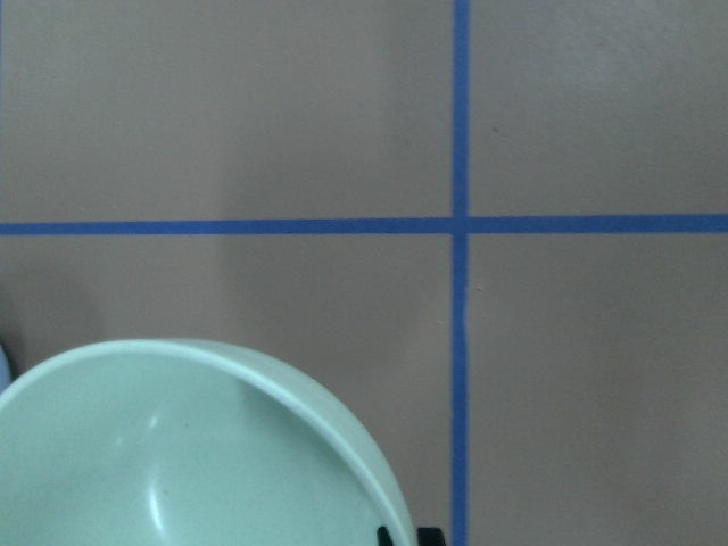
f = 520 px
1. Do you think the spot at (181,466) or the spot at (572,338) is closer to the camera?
Pretty sure it's the spot at (181,466).
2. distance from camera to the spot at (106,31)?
Looks like 410 mm.
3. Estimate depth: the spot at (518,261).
It's 309 mm away.
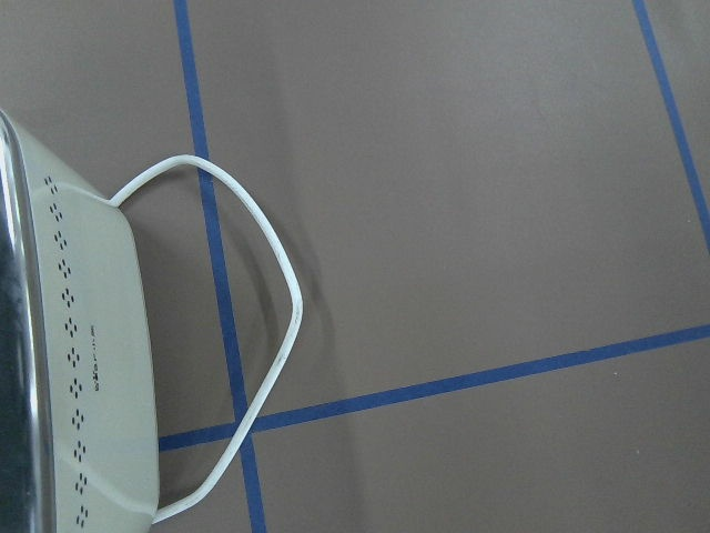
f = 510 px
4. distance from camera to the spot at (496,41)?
Looks like 450 mm.
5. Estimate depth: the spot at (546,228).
It's 425 mm away.
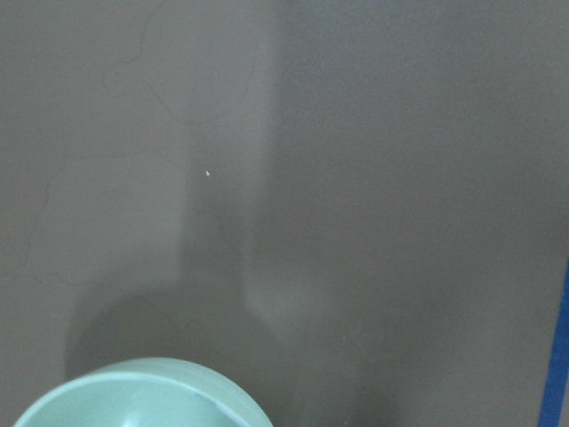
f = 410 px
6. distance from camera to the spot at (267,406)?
Looks like 220 mm.
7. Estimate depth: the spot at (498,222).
It's 202 mm away.
